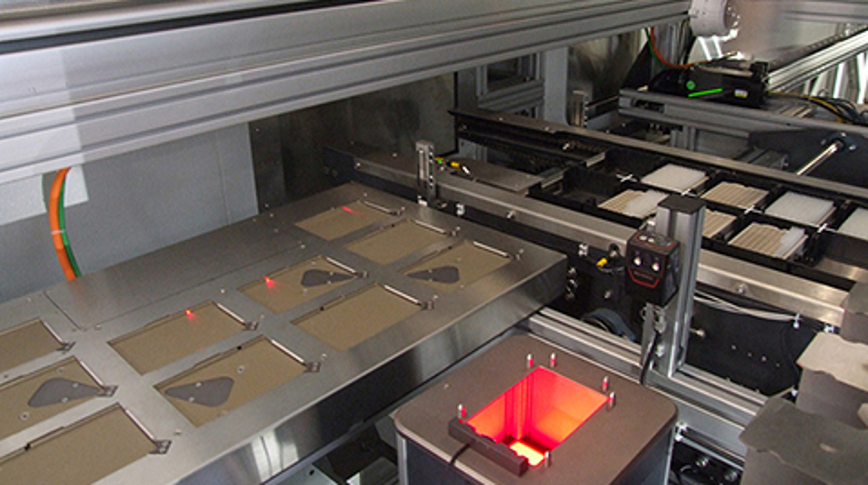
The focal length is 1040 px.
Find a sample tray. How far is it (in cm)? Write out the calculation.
Pixel: (231, 380)
Endpoints: (171, 402), (295, 356)
Size in the image = sqrt((295 - 171)^2 + (402 - 356)^2) = 132 px
True size ≈ 12.2 cm
Distance = focal length * true size / size in the image = 1040 * 12.2 / 132 = 96.1 cm
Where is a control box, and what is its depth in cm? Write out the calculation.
Pixel: (652, 267)
Endpoints: (649, 231), (654, 304)
Size in the image = sqrt((654 - 649)^2 + (304 - 231)^2) = 73 px
True size ≈ 6.8 cm
Distance = focal length * true size / size in the image = 1040 * 6.8 / 73 = 96.9 cm
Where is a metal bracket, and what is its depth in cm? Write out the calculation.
Pixel: (681, 304)
Endpoints: (665, 373), (687, 198)
Size in the image = sqrt((687 - 665)^2 + (373 - 198)^2) = 176 px
True size ≈ 16.8 cm
Distance = focal length * true size / size in the image = 1040 * 16.8 / 176 = 99.3 cm
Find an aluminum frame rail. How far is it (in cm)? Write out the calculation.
Pixel: (616, 233)
Endpoints: (347, 153), (845, 291)
Size in the image = sqrt((845 - 347)^2 + (291 - 153)^2) = 517 px
True size ≈ 57.6 cm
Distance = focal length * true size / size in the image = 1040 * 57.6 / 517 = 115.9 cm
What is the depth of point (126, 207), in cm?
127.0
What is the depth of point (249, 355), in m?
0.995
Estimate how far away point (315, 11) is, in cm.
86.1
